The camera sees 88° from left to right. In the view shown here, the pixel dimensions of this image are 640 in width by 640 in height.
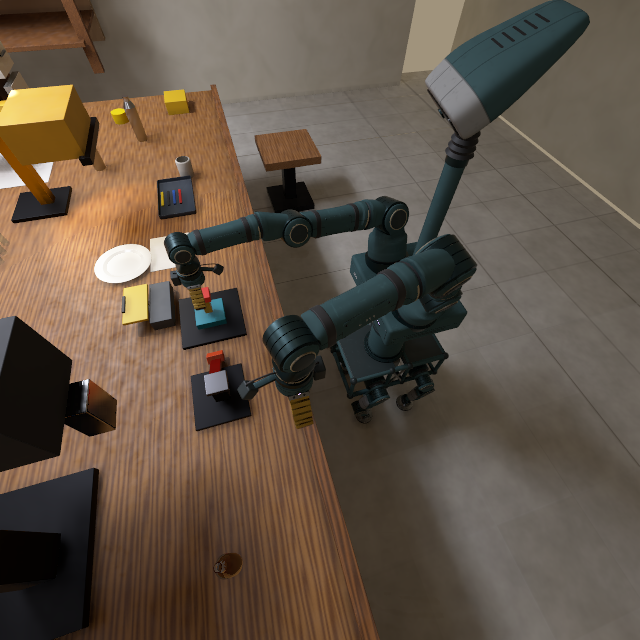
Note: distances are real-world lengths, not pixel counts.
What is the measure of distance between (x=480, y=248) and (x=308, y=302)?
1.517 m

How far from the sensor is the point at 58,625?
0.783 meters

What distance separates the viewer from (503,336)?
223.7cm

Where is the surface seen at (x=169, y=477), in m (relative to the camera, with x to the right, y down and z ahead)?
(-0.452, 0.473, 0.995)

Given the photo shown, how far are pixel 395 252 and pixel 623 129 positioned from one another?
10.681 ft

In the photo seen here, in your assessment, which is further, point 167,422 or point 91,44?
point 91,44

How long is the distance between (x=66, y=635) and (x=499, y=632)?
1.591 metres

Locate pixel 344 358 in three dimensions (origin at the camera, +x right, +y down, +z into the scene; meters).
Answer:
(0.115, 0.181, 1.558)

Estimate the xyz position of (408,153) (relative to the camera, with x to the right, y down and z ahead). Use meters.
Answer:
(0.943, -1.774, 3.529)

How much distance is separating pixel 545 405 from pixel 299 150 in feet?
8.011

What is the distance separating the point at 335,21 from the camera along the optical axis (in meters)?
3.755

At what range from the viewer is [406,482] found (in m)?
1.713

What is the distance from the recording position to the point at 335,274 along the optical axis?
8.278 ft

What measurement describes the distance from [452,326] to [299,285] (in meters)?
1.435

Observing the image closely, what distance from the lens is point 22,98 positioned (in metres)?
1.247

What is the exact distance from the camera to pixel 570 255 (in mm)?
2697

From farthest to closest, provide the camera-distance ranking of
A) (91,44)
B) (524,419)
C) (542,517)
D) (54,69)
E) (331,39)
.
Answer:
(331,39), (54,69), (91,44), (524,419), (542,517)

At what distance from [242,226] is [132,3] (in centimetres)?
391.5

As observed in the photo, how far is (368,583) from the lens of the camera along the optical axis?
4.844 ft

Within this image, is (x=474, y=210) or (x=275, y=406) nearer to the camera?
(x=275, y=406)

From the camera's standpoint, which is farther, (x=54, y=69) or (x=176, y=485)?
(x=54, y=69)

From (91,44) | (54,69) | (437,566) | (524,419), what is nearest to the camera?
(437,566)

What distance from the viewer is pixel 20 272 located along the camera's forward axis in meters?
1.441
